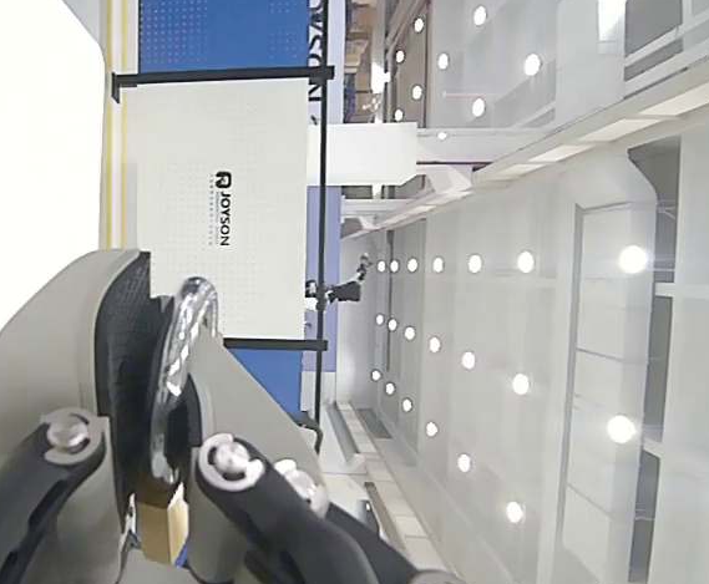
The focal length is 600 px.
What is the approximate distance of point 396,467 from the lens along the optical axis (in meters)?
7.773

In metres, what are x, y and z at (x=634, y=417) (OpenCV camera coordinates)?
(2.207, 1.028, 5.586)

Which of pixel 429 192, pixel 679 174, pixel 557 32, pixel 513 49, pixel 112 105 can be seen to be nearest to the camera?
pixel 112 105

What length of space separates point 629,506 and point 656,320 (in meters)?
1.538

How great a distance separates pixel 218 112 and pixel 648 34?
3.622 metres

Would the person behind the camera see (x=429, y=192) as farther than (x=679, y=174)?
Yes

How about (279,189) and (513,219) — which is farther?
(513,219)

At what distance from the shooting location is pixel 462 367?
7.402 meters

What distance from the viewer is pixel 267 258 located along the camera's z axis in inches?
121.84

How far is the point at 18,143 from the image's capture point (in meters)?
0.427

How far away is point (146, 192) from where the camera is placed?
3.029 meters

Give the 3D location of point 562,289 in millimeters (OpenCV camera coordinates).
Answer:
(1826, -15, 6184)

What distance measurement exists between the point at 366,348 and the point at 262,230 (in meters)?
4.852

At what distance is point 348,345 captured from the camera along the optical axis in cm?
775.1

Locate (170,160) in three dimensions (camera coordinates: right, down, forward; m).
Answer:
(-0.936, -0.701, 3.036)

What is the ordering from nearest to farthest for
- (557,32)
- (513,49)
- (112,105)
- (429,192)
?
(112,105)
(557,32)
(513,49)
(429,192)

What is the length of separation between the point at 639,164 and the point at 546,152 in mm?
718

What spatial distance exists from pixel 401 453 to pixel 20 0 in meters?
7.780

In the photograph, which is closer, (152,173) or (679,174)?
(152,173)

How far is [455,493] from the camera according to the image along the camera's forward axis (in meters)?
7.588

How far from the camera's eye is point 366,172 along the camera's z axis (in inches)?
252.50

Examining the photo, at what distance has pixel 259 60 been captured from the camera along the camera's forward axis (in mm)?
3098

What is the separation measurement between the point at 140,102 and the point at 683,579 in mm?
5097
